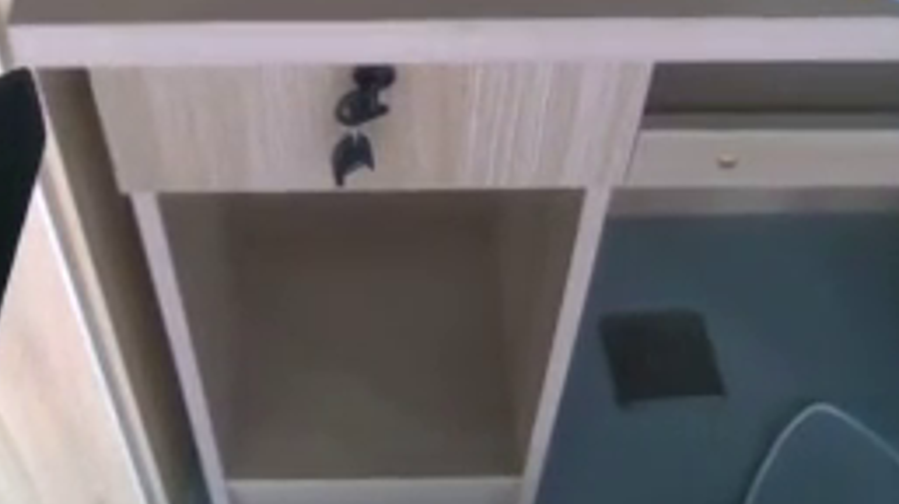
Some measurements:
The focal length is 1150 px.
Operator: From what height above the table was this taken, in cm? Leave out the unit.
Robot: 39.3
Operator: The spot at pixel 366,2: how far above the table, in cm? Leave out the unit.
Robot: 0.0
